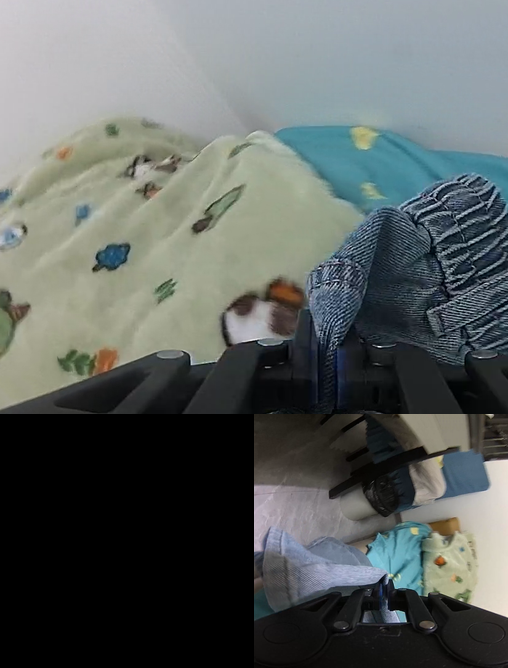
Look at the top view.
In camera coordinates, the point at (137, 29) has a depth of 102.4 cm.
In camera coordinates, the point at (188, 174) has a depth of 69.0 cm.
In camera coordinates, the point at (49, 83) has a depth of 97.2 cm.
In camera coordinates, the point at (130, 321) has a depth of 48.6 cm.
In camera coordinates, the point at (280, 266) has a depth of 41.9 cm.
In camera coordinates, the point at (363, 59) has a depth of 55.1 cm.
